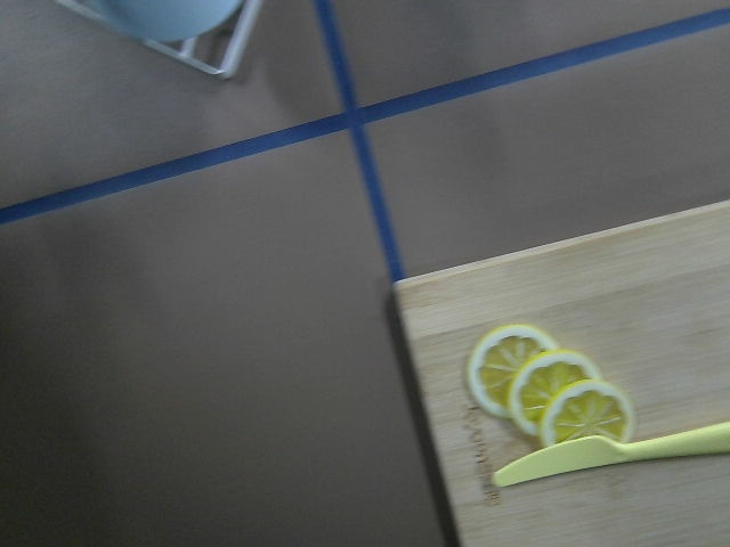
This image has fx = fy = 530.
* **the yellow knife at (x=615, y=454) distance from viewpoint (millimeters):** 328
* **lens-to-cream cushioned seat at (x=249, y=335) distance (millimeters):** No cream cushioned seat in view
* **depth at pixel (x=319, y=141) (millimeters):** 340
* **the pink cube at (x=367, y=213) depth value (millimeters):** Not found
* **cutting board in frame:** Yes
